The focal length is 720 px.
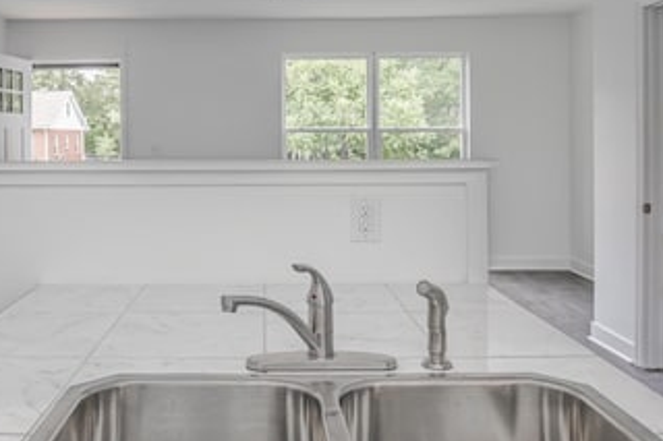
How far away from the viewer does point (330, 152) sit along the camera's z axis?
6.50m

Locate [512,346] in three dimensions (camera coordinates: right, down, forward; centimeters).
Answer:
(32, 23, 141)

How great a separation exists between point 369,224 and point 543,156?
4.88 m

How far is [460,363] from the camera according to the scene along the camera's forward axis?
1304 mm

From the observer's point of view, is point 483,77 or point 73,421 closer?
point 73,421

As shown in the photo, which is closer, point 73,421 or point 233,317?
point 73,421

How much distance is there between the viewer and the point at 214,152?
628 centimetres

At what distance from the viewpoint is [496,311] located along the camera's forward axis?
5.53 ft

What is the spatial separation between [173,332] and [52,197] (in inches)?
30.9

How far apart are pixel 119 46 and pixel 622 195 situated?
165 inches

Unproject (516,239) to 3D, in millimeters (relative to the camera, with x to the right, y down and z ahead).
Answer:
(1592, 141, 6645)

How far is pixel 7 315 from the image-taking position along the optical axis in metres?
1.54

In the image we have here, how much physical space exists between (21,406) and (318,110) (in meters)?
5.55

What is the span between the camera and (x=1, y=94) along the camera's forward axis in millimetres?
5279

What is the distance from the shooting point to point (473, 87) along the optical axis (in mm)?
6456

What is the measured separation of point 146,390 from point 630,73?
11.4ft

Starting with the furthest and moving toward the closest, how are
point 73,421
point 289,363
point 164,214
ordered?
point 164,214 > point 289,363 > point 73,421

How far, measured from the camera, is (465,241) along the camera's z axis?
2.08 metres

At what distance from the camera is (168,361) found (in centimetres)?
125

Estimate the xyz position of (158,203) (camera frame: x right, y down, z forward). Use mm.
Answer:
(-493, -47, 2010)

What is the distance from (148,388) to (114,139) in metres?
5.57

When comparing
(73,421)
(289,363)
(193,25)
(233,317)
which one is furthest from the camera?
(193,25)

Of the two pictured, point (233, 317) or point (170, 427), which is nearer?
point (170, 427)
